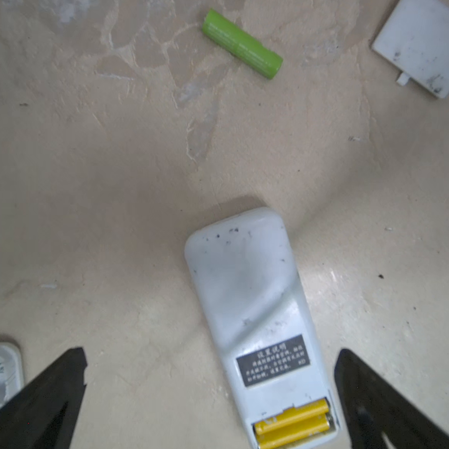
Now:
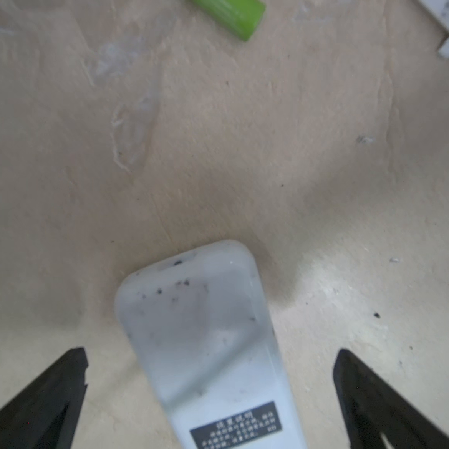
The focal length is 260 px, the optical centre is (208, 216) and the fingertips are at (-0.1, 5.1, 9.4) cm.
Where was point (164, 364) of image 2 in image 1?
[219, 296]
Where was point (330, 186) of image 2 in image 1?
[333, 171]
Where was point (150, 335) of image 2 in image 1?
[210, 271]
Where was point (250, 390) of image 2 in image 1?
[283, 323]
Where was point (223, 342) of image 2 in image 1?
[262, 279]
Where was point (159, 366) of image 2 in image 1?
[215, 298]
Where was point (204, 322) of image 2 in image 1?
[249, 261]
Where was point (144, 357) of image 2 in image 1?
[204, 290]
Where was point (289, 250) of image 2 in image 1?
[306, 219]
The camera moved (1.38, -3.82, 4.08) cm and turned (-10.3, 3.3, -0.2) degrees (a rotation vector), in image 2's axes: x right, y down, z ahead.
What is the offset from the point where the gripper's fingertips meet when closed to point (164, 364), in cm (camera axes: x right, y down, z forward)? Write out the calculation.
Match in image 1: (219, 296)
Lens distortion: small
Without the rotation = (219, 296) rotated by (10.3, -3.3, 0.2) degrees = (204, 247)
Shift in y = 247 - 364 = -117 px
Pixels from centre = 247 - 216 = 31 px
Depth = (focal length * move down - pixels from centre * move ahead) / shift = (260 * (-3.82) - 31 * 4.08) / (-117) = (-993.2 - 126.48) / (-117) = -1119.68 / (-117) = 9.6 cm
Right of the camera ~ -1.6 cm
Down from the camera ~ 5.1 cm
From the fingertips = (right, down, depth) - fingertips = (-1.6, 5.1, 9.6) - (-0.1, 5.1, 9.4) = (-1.5, 0.0, 0.2) cm
Between the fingers? yes
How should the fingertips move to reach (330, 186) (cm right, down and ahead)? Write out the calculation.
Match in image 1: (333, 171)
Lens distortion: small
Without the rotation = (333, 171) rotated by (10.3, -3.3, 0.2) degrees = (321, 123)
Shift in y = 123 - 186 = -63 px
Pixels from centre = 123 - 216 = -93 px
Depth = (focal length * move down - pixels from centre * move ahead) / shift = (260 * (-3.82) - (-93) * 4.08) / (-63) = (-993.2 - (-379.44)) / (-63) = -613.76 / (-63) = 9.7 cm
Right of the camera = (x - centre x) * depth / focal length = (330 - 208) * 9.7 / 260 = 4.6 cm
Down from the camera = (y - centre y) * depth / focal length = (186 - 216) * 9.7 / 260 = -1.1 cm
From the fingertips = (right, down, depth) - fingertips = (4.6, -1.1, 9.7) - (-0.1, 5.1, 9.4) = (4.7, -6.2, 0.3) cm
Between the fingers? no
